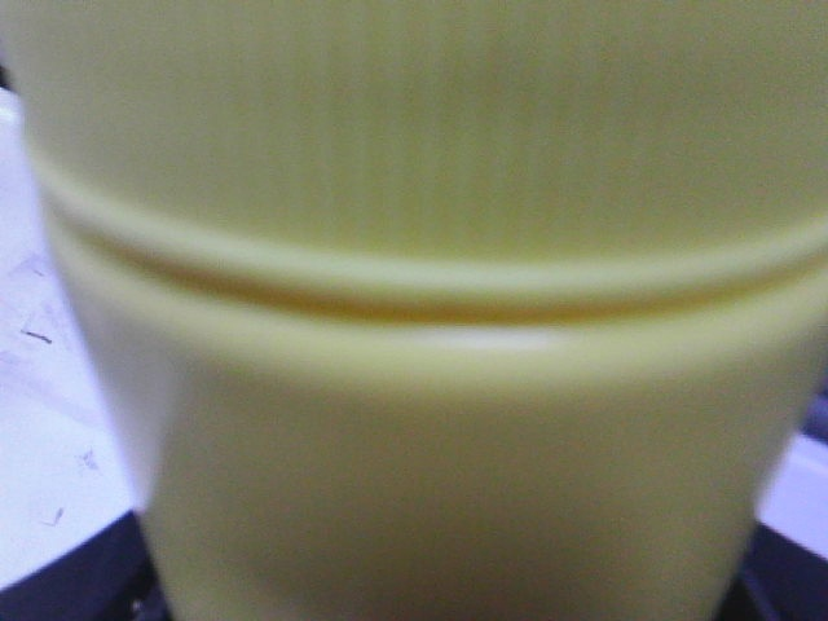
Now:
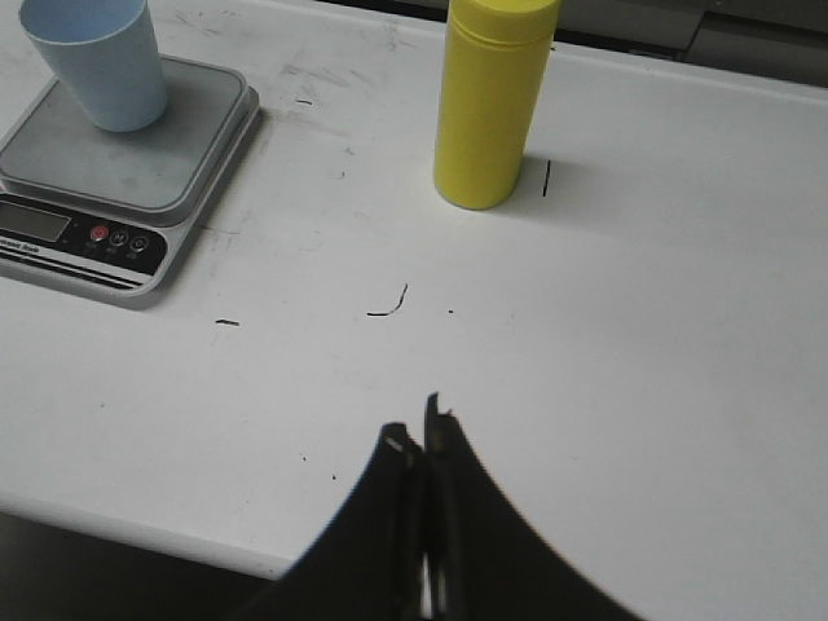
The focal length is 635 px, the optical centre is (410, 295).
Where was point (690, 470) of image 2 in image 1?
out of view
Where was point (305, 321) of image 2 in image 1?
out of view
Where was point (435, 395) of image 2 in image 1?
out of view
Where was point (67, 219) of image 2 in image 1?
out of view
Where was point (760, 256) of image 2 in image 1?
out of view
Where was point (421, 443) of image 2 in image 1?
on the gripper
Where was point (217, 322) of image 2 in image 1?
out of view
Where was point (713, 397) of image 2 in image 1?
out of view
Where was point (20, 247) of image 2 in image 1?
out of view
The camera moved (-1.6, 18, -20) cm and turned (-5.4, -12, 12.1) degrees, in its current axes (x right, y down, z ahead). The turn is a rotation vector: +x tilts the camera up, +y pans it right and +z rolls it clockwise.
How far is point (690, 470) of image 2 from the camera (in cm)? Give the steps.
Same point in image 1: out of view, so can't triangulate
Depth by eye ~ 37.9 cm
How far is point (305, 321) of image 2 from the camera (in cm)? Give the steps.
Same point in image 1: out of view, so can't triangulate
Depth by eye ~ 42.4 cm
